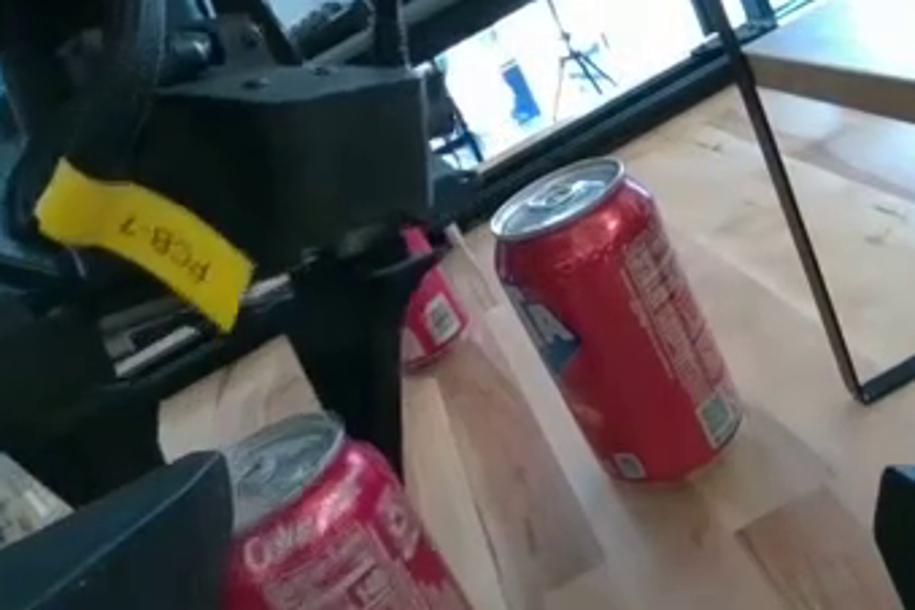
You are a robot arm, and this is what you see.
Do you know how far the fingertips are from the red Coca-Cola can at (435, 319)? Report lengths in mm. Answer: 446 mm
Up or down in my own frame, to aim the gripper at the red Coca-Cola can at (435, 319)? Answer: down
